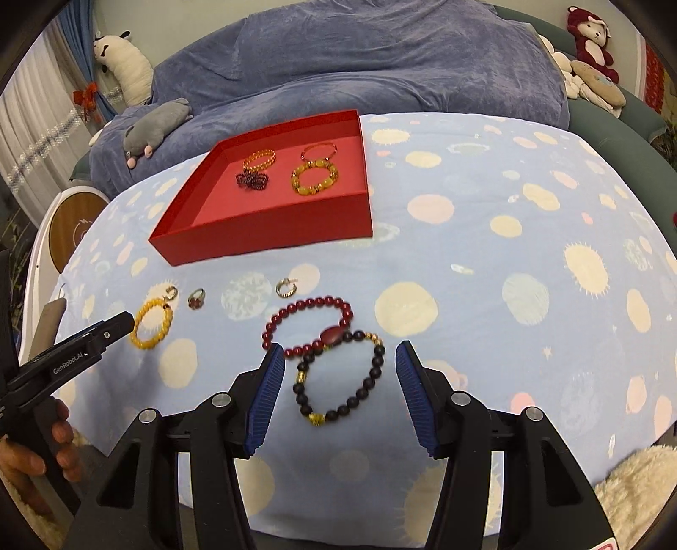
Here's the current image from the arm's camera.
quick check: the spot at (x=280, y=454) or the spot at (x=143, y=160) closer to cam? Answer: Going with the spot at (x=280, y=454).
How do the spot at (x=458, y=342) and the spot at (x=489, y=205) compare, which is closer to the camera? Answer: That would be the spot at (x=458, y=342).
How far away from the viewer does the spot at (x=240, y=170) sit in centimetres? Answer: I'd say 37.5 centimetres.
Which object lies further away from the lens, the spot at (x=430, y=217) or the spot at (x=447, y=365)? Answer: That's the spot at (x=430, y=217).
